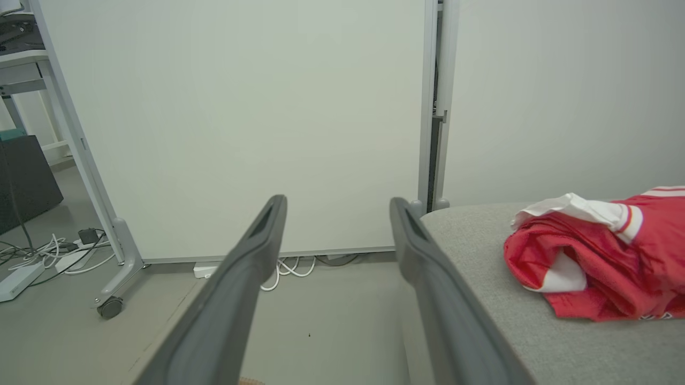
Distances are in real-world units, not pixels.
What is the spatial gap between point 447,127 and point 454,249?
0.43m

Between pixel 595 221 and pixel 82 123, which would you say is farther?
pixel 82 123

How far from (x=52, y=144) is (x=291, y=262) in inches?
120.23

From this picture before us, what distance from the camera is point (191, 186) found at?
0.79m

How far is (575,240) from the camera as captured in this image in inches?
10.10

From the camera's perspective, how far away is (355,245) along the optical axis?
2.838 ft

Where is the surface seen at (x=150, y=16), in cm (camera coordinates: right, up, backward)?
(-46.1, 42.3, -61.3)

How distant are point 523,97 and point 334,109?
1.626ft

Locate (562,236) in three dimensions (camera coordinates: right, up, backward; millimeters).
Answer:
(232, -48, -266)

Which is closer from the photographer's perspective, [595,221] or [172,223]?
[595,221]

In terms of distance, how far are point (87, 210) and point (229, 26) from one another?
5.548 feet

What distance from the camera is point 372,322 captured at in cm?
69.5

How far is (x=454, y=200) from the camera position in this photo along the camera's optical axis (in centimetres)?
79.9

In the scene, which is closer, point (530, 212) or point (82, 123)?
point (530, 212)

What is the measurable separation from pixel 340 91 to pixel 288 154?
225 millimetres

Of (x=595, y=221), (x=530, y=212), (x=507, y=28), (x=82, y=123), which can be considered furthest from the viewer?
(x=82, y=123)

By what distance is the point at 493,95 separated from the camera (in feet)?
2.21

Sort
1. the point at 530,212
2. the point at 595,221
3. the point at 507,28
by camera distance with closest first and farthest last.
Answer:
1. the point at 595,221
2. the point at 530,212
3. the point at 507,28

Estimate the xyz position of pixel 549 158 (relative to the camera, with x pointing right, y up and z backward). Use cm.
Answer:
(59.9, 9.2, -73.3)

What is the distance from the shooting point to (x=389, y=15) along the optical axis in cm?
60.8

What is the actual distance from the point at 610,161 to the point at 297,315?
1.01 metres

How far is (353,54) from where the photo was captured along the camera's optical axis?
2.112 ft

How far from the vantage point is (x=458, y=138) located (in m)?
0.72
